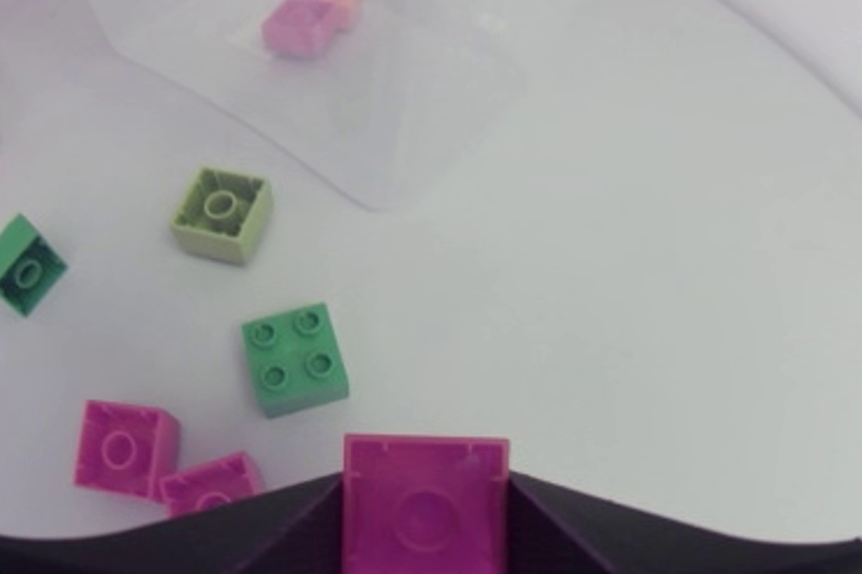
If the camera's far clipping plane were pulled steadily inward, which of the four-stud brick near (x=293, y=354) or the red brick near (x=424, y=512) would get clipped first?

The four-stud brick

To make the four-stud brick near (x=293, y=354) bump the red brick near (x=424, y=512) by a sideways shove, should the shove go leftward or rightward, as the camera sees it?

Rightward

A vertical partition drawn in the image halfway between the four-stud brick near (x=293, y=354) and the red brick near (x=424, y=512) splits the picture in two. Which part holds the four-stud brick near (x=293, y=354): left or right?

Left

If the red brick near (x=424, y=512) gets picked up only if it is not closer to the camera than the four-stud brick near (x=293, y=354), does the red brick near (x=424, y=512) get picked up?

No

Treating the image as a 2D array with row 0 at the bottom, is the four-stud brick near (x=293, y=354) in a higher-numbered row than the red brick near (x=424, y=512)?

Yes

